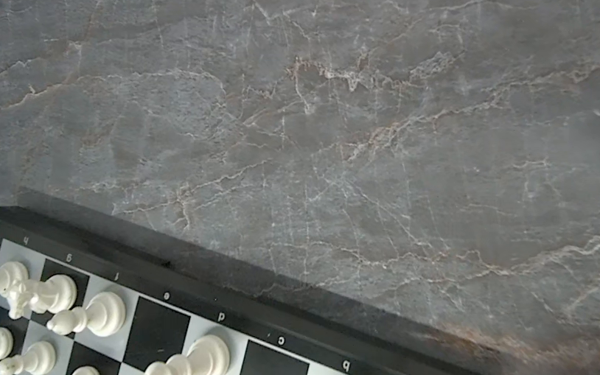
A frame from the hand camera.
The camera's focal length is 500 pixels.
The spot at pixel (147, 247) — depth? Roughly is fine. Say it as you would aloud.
twenty-eight centimetres
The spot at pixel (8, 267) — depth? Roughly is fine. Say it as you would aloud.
twenty-nine centimetres
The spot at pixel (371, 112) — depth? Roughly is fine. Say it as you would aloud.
twenty-three centimetres
